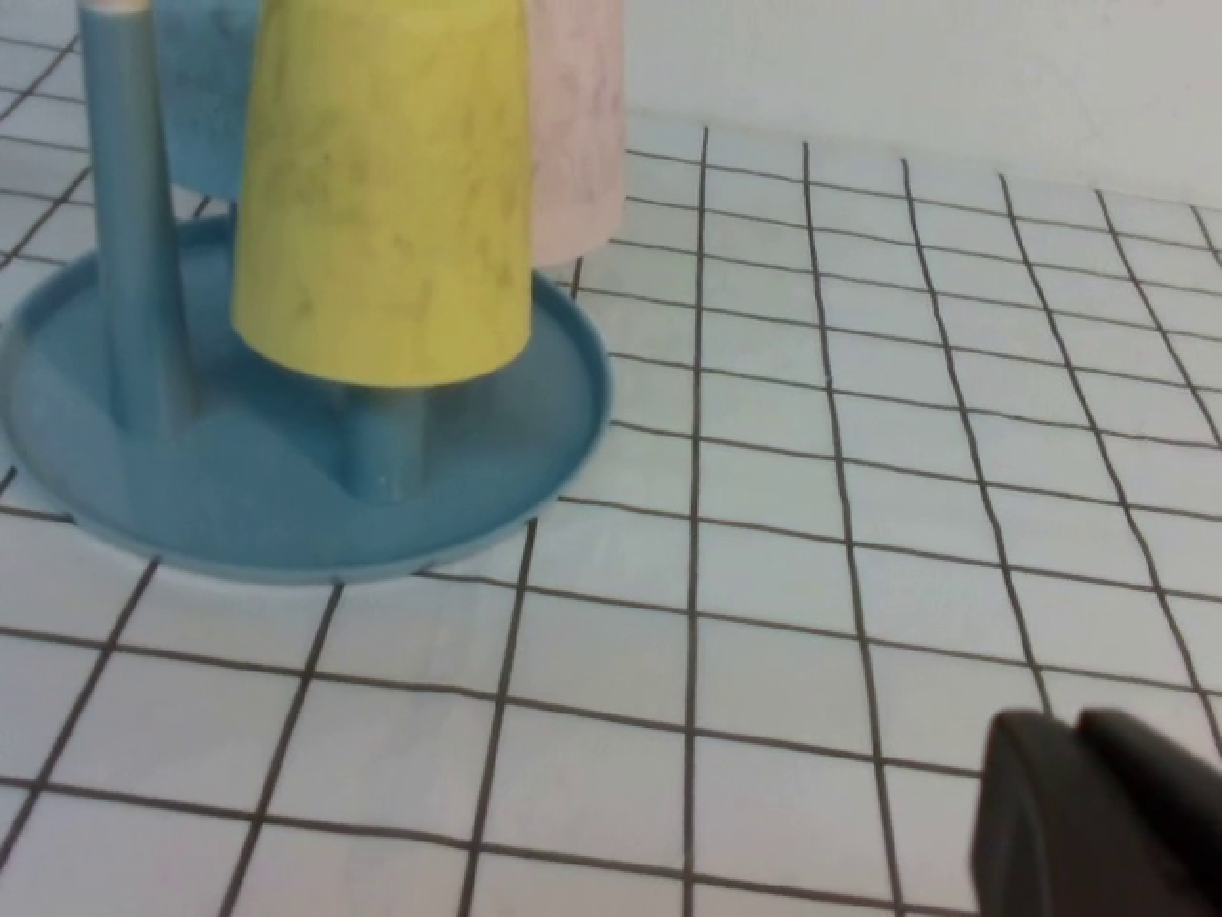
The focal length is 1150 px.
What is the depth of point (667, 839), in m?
0.270
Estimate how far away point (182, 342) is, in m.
0.333
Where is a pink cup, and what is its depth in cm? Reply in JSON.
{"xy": [579, 123], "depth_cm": 31.2}
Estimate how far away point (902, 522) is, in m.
0.365
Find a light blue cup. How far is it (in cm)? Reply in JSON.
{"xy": [205, 37], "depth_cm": 31.6}
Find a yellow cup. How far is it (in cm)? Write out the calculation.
Pixel: (384, 266)
Edges: (243, 193), (529, 193)
Apparent size = 529 − 243 = 286 px
True size ≈ 6.7 cm
Depth = focal length × true size ÷ apparent size = 1150 × 6.7 ÷ 286 = 26.9 cm
